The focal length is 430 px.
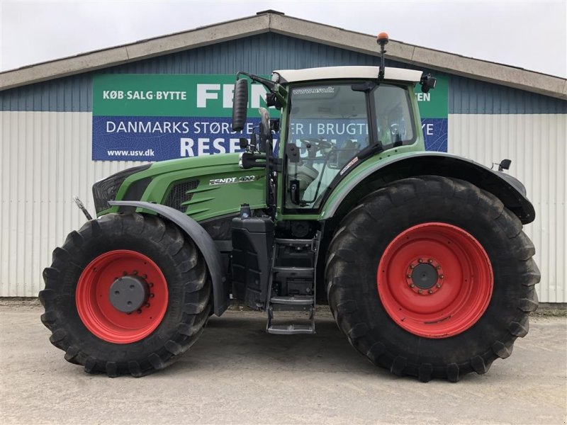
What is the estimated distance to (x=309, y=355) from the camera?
13.4ft

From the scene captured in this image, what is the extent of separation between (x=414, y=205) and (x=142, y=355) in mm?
2476

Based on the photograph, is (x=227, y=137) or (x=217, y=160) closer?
(x=217, y=160)

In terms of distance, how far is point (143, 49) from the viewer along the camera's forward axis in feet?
20.8

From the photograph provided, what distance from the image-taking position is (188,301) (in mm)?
3438

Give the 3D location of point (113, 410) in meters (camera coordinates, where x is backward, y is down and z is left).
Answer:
(-2.85, 1.32, 1.13)

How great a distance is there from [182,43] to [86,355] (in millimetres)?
4681

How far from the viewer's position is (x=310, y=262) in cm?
378

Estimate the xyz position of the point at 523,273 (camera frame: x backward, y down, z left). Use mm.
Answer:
(-3314, 475, -1857)

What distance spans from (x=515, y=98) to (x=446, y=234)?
403 centimetres

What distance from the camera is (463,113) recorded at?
6430mm

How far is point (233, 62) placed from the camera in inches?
257

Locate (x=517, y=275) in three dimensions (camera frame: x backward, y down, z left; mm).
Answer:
(-3320, 486, -1811)

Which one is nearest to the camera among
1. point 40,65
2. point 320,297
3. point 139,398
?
point 139,398

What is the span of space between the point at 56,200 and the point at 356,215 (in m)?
5.07

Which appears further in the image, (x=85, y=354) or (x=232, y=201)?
(x=232, y=201)

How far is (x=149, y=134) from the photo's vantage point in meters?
6.50

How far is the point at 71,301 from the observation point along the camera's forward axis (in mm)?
3500

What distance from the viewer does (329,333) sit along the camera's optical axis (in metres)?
4.91

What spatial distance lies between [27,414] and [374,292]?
2555 mm

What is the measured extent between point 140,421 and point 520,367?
319cm

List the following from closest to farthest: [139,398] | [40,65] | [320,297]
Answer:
[139,398], [320,297], [40,65]

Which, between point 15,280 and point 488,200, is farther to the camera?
point 15,280
